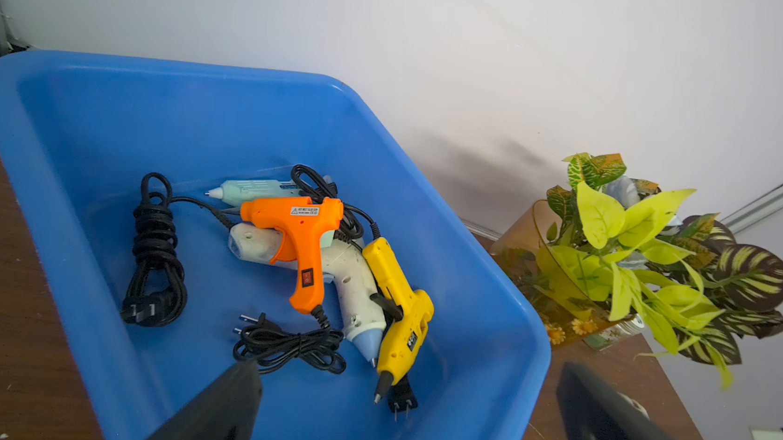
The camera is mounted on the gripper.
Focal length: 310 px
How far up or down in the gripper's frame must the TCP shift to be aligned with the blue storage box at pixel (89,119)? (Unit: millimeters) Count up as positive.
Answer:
24
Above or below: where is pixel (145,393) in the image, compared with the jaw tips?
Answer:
Below.
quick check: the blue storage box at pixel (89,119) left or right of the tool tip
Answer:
left
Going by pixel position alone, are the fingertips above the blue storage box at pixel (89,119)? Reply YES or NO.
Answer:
NO.
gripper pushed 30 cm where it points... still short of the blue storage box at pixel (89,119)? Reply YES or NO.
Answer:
NO.
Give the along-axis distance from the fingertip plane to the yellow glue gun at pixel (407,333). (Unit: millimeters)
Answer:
159
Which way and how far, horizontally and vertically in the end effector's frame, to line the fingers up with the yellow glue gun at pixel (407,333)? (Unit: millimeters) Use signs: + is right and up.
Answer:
4, -175
